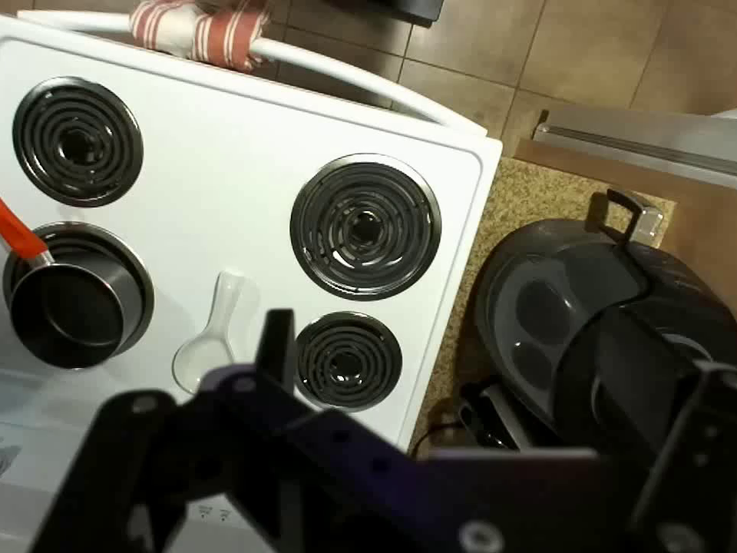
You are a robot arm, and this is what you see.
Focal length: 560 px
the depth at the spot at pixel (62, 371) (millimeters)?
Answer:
~906 mm
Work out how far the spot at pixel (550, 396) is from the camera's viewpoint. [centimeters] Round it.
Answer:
~70 cm
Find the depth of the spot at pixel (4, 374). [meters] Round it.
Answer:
~0.89 m
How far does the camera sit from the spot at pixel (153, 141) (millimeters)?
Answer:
~805 mm
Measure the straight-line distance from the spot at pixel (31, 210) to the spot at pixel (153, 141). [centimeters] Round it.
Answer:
~21 cm
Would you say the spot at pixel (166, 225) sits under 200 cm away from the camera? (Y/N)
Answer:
Y
